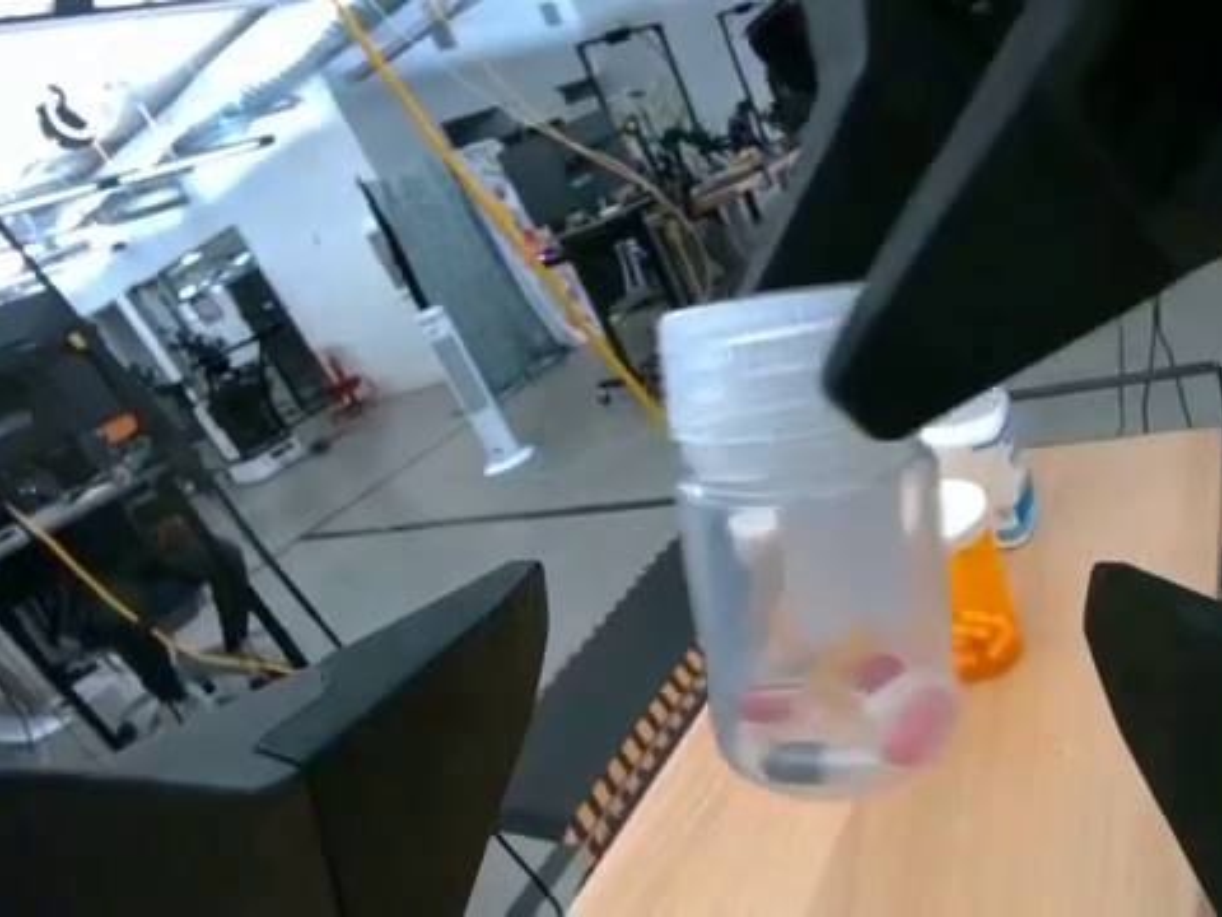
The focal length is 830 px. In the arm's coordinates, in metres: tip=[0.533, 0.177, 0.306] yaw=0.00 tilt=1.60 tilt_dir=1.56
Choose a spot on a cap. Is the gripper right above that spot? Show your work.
Cap: at (749, 375)
Where the gripper would land: (811, 610)
Error right in the image ≈ 0.004 m
Error up in the image ≈ -0.004 m
Image right, in the arm's axes = (cos(yaw), sin(yaw)) = (cos(0.00), sin(0.00)) = (1.000, 0.000)
Image up, in the arm's axes = (-sin(yaw), cos(yaw)) = (0.000, 1.000)
Move = error right × image right + error up × image up = 0.004 × (1.000, 0.000) + (-0.004) × (0.000, 1.000) = (0.004, -0.004) m
Goal = tip + move = (0.533, 0.177) + (0.004, -0.004) = (0.537, 0.173) m
Length of the move = √(0.004² + (-0.004)²) = 0.006 m
Lined up (within 0.02 m)? 0.006 < 0.02, so yes
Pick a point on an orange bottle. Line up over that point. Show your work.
Orange bottle: at (983, 612)
Where the gripper would land: (811, 610)
Error right in the image ≈ 0.040 m
Error up in the image ≈ 0.174 m
Image right, in the arm's axes = (cos(yaw), sin(yaw)) = (cos(0.00), sin(0.00)) = (1.000, 0.000)
Image up, in the arm's axes = (-sin(yaw), cos(yaw)) = (0.000, 1.000)
Move = error right × image right + error up × image up = 0.040 × (1.000, 0.000) + 0.174 × (0.000, 1.000) = (0.040, 0.174) m
Goal = tip + move = (0.533, 0.177) + (0.040, 0.174) = (0.573, 0.351) m
Length of the move = √(0.040² + 0.174²) = 0.179 m
Lined up before moving (within 0.02 m)? 0.179 ≥ 0.02, so no
